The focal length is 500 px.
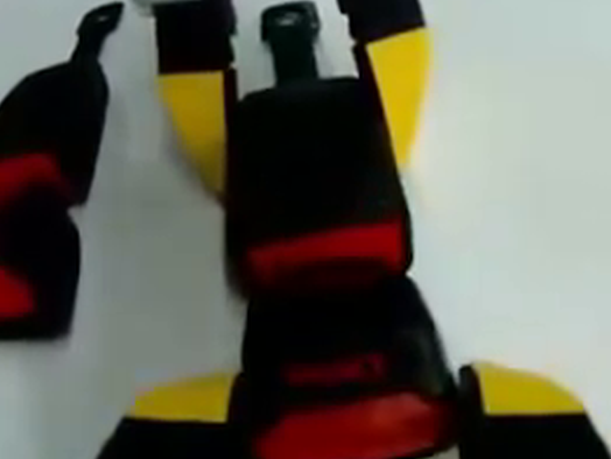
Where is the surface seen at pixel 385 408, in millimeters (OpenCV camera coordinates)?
(17, 39, 101)

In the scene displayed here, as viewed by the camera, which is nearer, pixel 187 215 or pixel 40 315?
pixel 40 315

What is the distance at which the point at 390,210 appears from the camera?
0.418 ft

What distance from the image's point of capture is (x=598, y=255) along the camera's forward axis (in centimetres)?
14.3

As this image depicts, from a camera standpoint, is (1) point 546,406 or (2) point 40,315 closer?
(1) point 546,406

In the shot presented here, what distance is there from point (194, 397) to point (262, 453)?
0.83 inches

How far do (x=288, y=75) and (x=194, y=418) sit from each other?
142 millimetres

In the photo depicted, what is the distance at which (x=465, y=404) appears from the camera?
0.10 metres

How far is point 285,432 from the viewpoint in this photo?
0.337ft

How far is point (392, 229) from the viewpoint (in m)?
0.13

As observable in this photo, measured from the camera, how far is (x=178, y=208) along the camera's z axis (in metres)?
0.18

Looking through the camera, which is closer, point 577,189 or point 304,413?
point 304,413

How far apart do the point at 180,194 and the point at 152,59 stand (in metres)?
0.09

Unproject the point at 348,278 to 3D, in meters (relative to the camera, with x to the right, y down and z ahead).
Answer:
(0.011, 0.013, 0.130)

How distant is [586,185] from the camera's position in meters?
0.16

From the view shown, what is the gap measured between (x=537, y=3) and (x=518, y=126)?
3.87 inches

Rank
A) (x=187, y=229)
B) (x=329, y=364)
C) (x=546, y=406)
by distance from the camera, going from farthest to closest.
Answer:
1. (x=187, y=229)
2. (x=329, y=364)
3. (x=546, y=406)

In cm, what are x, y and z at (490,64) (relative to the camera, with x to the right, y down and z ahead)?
(8.2, -7.2, 19.8)

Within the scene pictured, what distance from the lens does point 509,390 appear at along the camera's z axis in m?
0.09

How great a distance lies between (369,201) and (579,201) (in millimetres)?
83

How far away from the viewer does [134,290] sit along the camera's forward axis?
0.523ft

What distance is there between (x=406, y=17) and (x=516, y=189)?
72 mm

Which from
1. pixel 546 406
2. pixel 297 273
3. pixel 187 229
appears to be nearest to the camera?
pixel 546 406
